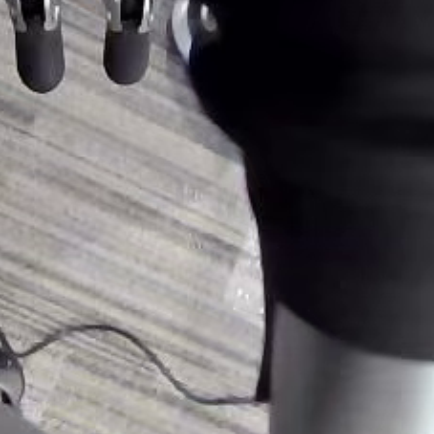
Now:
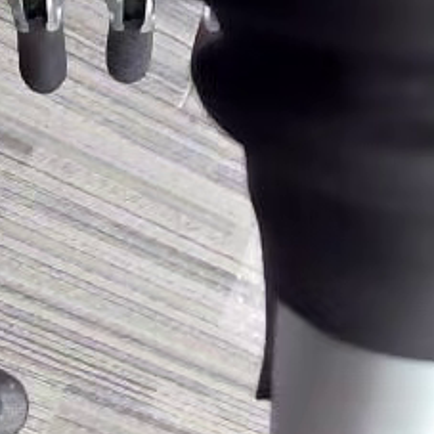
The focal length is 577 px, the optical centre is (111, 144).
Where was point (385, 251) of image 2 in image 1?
on the gripper
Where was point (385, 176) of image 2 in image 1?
on the gripper
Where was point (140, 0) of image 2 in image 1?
on the gripper
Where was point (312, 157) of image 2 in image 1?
on the gripper
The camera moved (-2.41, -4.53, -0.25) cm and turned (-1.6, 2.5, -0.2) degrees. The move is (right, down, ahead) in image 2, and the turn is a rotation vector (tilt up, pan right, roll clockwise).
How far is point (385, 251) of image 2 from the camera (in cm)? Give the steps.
In image 1: it moves with the camera, so can't triangulate
Depth by eye ≈ 6.9 cm
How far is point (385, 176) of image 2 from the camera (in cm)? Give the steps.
In image 1: it moves with the camera, so can't triangulate
Depth by eye ≈ 6.4 cm
